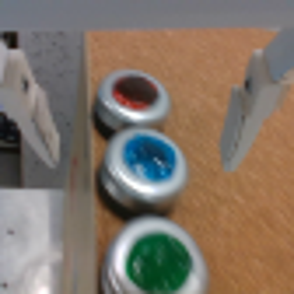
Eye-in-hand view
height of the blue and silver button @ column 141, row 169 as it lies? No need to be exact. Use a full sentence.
The blue and silver button @ column 141, row 169 rises 44 mm from the table.
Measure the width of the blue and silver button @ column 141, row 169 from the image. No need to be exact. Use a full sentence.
The span of the blue and silver button @ column 141, row 169 from edge to edge is 61 mm.
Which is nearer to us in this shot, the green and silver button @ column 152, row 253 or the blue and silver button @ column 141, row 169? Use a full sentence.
The nearer to the camera, of the green and silver button @ column 152, row 253 and the blue and silver button @ column 141, row 169, is the green and silver button.
